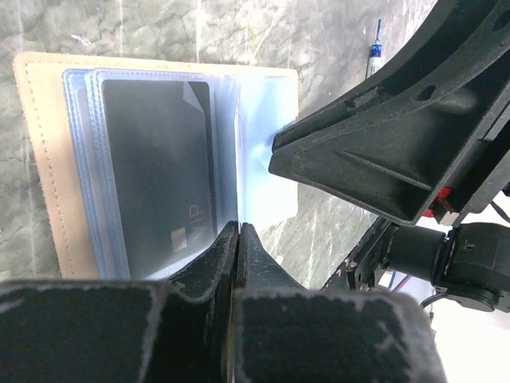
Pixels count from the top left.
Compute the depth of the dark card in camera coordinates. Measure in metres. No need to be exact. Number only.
0.13

